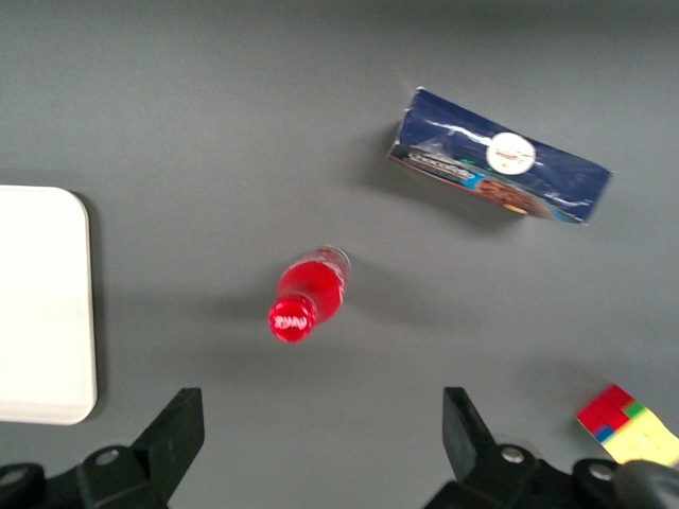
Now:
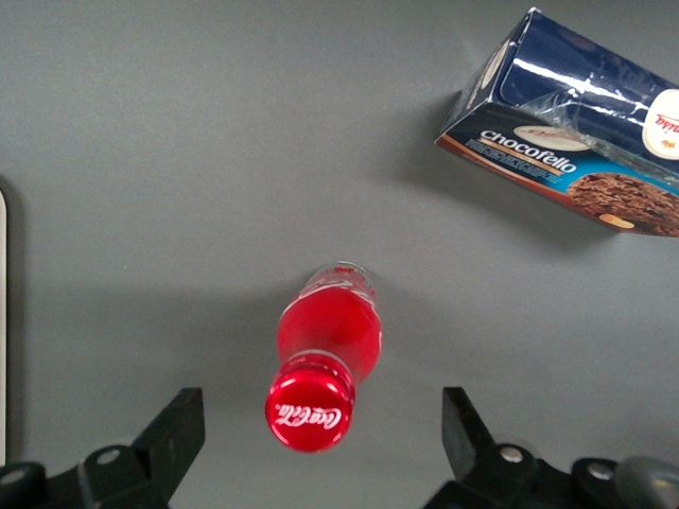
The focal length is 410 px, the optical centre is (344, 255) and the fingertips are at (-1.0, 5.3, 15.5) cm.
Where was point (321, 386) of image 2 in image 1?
[298, 308]
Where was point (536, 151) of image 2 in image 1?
[445, 165]
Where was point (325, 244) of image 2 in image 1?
[312, 233]
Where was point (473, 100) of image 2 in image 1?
[397, 137]
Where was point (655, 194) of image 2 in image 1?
[520, 193]
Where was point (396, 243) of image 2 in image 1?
[363, 230]
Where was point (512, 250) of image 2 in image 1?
[447, 232]
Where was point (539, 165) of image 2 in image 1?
[452, 174]
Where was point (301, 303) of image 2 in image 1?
[291, 272]
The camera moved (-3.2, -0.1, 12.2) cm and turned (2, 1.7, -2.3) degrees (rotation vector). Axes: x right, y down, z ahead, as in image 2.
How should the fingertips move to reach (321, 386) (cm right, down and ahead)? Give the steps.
Same point in image 1: (298, 308)
Lens distortion: small
With the camera's turn undone = (298, 308) rotated by (-2, -1.7, 2.3) degrees = (283, 321)
Shift in y = 321 − 386 = -65 px
Pixels from centre = 321 − 255 = 66 px
Depth = (focal length × move down − pixels from centre × move ahead) / shift = (410 × (-0.1) − 66 × 12.2) / (-65) = (-41 − 805.2) / (-65) = -846.2 / (-65) = 13.0 cm
Right of the camera = (x − centre x) × depth / focal length = (321 − 344) × 13.0 / 410 = -0.7 cm
Down from the camera = (y − centre y) × depth / focal length = (386 − 255) × 13.0 / 410 = 4.2 cm
From the fingertips = (right, down, depth) − fingertips = (-0.7, 4.2, 13.0) − (-1.0, 5.3, 15.5) = (0.3, -1.1, -2.5) cm
Would the fingertips close on that exact spot? maybe
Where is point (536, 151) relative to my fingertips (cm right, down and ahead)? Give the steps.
Same point in image 1: (445, 165)
Lens distortion: small
With the camera's turn undone = (445, 165) rotated by (-2, -1.7, 2.3) degrees = (435, 184)
Shift in x = 435 − 536 = -101 px
Pixels from centre = 435 − 344 = 91 px
Depth = (focal length × move right − pixels from centre × move ahead) / shift = (410 × (-3.2) − 91 × 12.2) / (-101) = (-1312 − 1110.2) / (-101) = -2422.2 / (-101) = 24.0 cm
Right of the camera = (x − centre x) × depth / focal length = (536 − 344) × 24.0 / 410 = 11.2 cm
Down from the camera = (y − centre y) × depth / focal length = (151 − 255) × 24.0 / 410 = -6.1 cm
From the fingertips = (right, down, depth) − fingertips = (11.2, -6.1, 24.0) − (-1.0, 5.3, 15.5) = (12.2, -11.4, 8.5) cm
Would the fingertips close on that exact spot? no
